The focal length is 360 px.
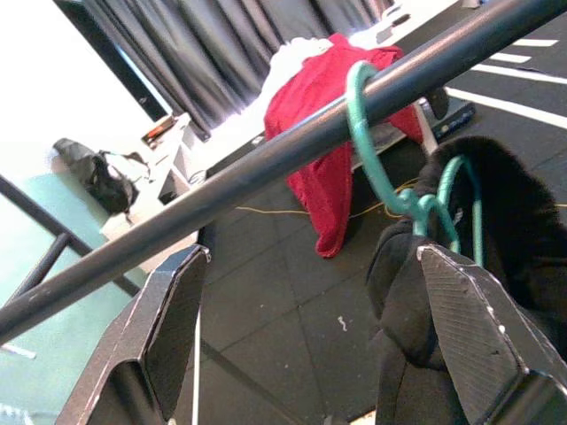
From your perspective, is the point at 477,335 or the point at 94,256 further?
the point at 94,256

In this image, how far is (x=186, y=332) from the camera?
0.088 meters

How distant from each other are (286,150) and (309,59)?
1.583 metres

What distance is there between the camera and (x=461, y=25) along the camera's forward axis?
0.139 metres

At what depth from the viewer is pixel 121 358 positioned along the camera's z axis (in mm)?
67

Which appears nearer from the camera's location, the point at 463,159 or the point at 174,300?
the point at 174,300

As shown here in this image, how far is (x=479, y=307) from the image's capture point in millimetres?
79

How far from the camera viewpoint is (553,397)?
6.8 centimetres

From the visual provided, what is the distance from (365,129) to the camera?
5.53 inches

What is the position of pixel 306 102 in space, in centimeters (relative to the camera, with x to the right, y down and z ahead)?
(7.6, -42.0, 139.2)

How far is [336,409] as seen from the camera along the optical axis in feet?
3.160

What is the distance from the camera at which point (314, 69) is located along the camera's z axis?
1502 millimetres

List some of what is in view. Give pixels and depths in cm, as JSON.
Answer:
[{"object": "teal hook", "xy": [360, 120], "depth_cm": 13.9}]

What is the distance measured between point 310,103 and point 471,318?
1.371m

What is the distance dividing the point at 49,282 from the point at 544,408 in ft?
0.635

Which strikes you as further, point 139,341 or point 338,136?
point 338,136

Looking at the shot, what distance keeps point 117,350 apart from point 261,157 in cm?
10.1

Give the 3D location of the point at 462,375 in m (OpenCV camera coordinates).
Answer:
(0.040, 0.038, 0.083)
